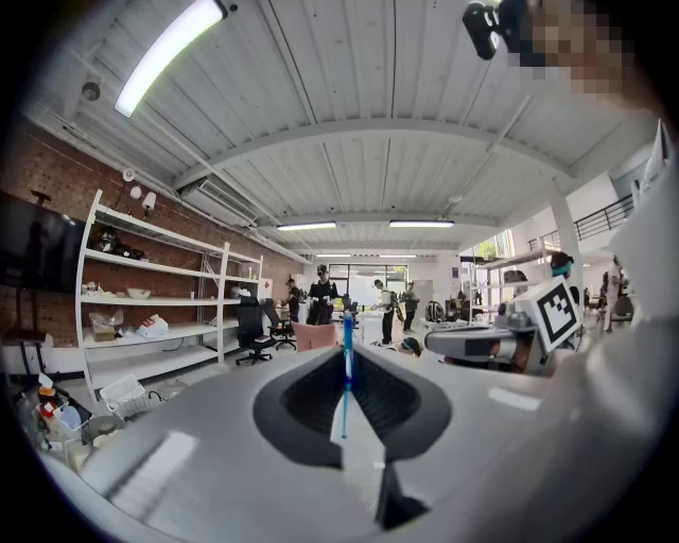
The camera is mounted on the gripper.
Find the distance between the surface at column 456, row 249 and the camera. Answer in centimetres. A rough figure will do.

422

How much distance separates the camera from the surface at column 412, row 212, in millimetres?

2866

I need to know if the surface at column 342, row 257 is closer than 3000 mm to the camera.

No

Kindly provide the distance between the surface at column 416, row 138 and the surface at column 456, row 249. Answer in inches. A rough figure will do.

160

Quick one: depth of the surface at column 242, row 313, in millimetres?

2389

